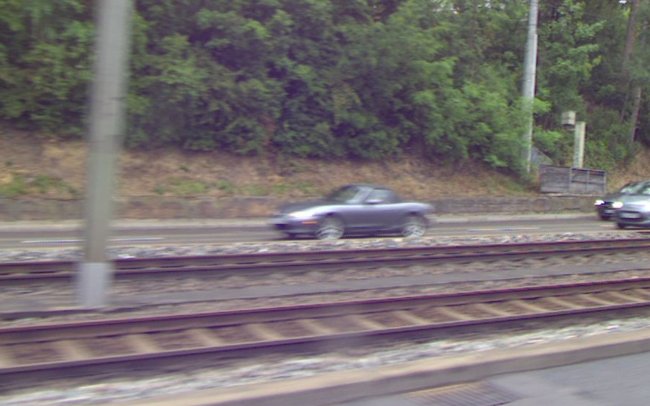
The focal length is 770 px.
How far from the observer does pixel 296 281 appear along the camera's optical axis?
10.0 meters

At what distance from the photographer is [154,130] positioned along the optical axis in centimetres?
2246

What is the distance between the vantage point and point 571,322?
743 cm

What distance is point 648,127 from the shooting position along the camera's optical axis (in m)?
38.5

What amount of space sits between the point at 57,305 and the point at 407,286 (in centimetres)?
407

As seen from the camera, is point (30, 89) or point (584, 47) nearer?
point (30, 89)

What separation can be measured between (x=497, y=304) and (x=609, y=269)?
4.20m

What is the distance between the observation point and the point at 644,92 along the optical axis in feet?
125

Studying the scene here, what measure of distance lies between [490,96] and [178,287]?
67.9 ft

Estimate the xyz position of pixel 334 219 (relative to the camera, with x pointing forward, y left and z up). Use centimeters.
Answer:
(1664, -18, -32)

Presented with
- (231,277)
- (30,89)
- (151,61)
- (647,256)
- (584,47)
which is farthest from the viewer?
(584,47)

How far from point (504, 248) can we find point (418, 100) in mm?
13721

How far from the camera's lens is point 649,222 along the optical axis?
2092 cm

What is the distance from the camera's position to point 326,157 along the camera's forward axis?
25.4 m

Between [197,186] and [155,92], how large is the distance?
2.84 meters

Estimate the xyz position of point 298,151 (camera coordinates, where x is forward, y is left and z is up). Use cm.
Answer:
(2479, 89, 160)

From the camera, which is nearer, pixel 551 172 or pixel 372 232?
pixel 372 232

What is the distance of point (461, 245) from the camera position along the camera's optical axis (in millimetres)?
13400

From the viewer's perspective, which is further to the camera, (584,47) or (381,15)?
(584,47)

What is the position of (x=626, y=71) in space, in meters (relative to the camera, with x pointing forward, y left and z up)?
(33.04, -12.66, 5.33)

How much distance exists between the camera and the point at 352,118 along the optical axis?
84.1 ft

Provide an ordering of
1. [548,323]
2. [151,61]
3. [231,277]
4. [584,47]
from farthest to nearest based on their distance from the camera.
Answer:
[584,47], [151,61], [231,277], [548,323]

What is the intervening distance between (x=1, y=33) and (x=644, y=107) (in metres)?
29.8
